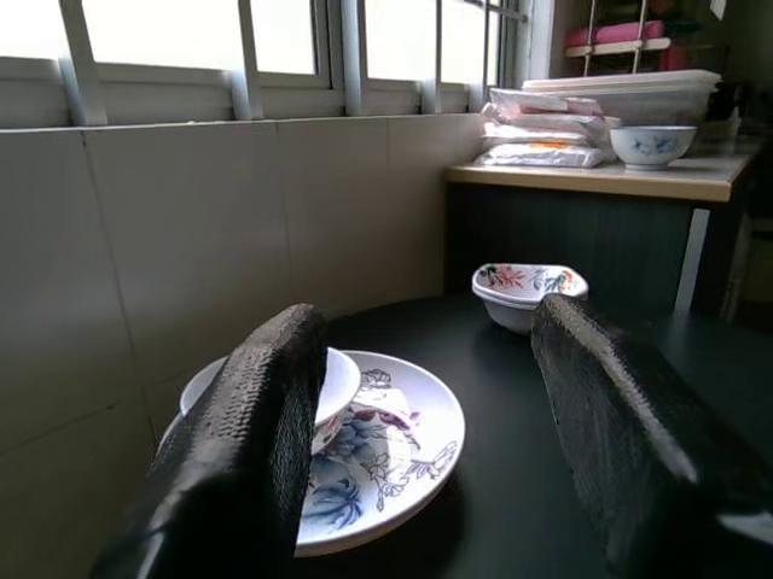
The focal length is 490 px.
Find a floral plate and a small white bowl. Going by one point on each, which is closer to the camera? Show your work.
Floral plate: at (390, 458), depth ≈ 35.1 cm
Small white bowl: at (645, 147), depth ≈ 79.7 cm
Compare the depths: 35.1 < 79.7
Closer to the camera: floral plate
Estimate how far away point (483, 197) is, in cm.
85.6
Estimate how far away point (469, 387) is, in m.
0.45
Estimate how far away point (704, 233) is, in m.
0.69
